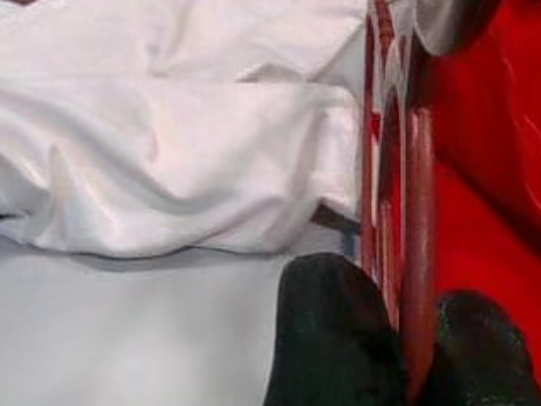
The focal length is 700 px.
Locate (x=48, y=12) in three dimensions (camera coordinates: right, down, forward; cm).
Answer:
(-10.4, -8.9, 34.9)

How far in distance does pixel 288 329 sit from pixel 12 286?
0.579ft

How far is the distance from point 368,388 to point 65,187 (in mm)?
203

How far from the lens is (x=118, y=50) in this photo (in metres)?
0.326

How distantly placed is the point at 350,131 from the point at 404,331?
0.194 meters

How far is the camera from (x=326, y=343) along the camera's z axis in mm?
70

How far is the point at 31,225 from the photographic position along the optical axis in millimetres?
243

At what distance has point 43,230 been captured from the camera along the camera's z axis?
0.795ft

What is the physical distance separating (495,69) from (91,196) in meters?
0.150

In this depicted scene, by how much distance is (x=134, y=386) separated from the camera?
7.90 inches

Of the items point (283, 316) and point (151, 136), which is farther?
point (151, 136)

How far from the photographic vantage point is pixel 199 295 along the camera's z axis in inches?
8.92

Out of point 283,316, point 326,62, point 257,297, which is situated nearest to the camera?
point 283,316

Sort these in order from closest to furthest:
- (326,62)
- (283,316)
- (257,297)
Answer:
1. (283,316)
2. (257,297)
3. (326,62)

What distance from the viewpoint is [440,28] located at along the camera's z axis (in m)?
0.061

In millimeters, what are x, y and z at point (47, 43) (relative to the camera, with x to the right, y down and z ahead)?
(-99, -70, 328)

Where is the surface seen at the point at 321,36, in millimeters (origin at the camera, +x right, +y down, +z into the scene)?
(25, -80, 343)

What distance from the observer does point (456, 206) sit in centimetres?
24.7

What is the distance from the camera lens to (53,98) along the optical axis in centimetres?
26.5

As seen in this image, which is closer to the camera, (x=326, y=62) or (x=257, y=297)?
(x=257, y=297)

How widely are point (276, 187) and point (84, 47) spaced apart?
0.135 m

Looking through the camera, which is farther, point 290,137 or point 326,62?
point 326,62

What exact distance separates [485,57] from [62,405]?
186 mm
